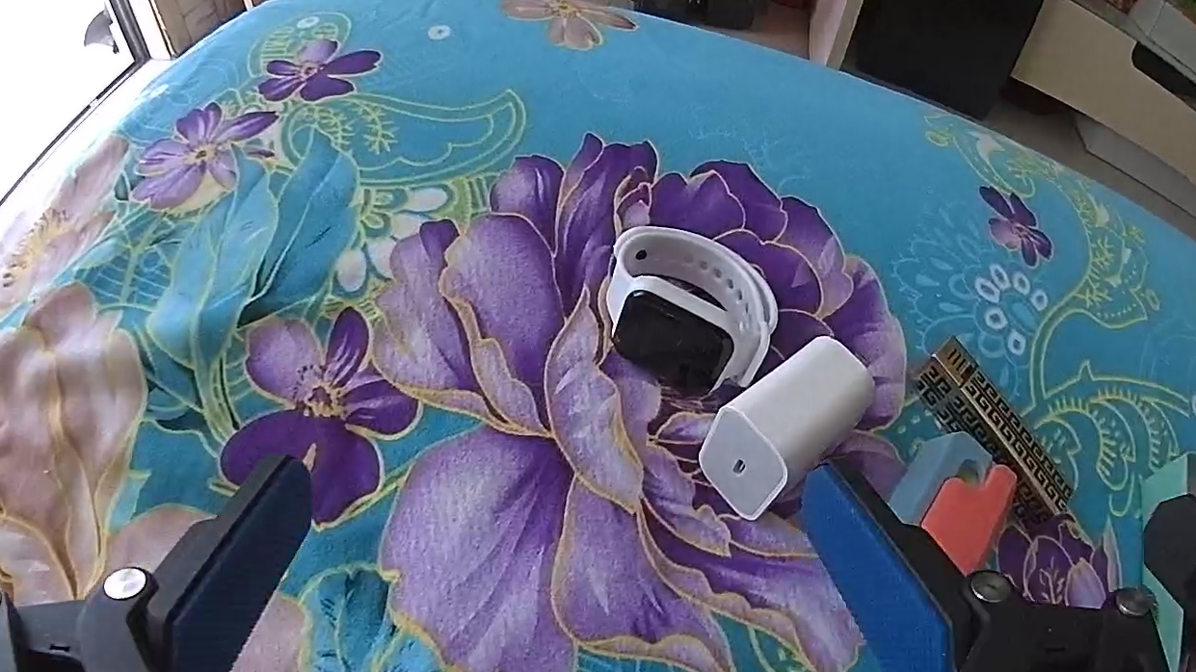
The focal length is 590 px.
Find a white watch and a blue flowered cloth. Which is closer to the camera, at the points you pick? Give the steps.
White watch: pixel (695, 317), depth: about 17.0 cm
Blue flowered cloth: pixel (341, 238), depth: about 21.6 cm
Compare the depths: 17.0 < 21.6
Closer to the camera: white watch
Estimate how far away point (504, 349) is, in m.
0.195
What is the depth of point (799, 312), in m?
0.205
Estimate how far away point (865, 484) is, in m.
0.094
